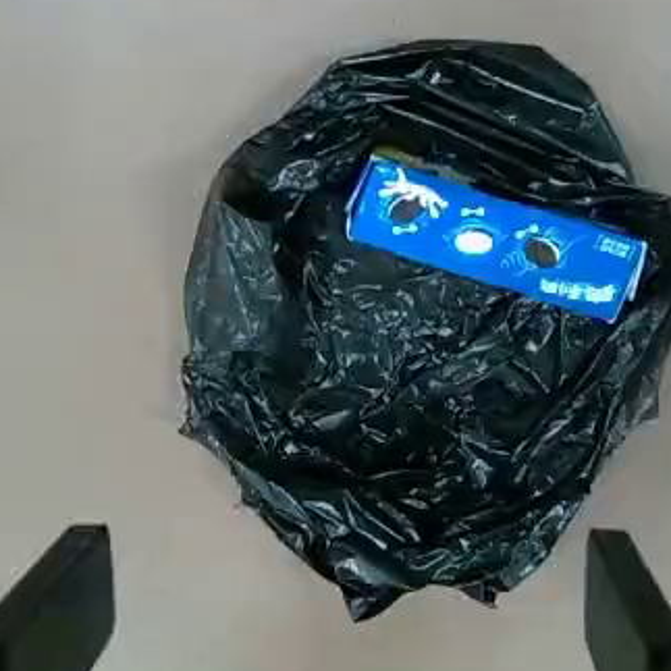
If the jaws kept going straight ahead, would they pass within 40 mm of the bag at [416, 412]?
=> no
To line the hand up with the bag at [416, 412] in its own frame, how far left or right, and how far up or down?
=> right: 16 mm; down: 97 mm
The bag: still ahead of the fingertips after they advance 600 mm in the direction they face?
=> no
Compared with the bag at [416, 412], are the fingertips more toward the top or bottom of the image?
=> bottom
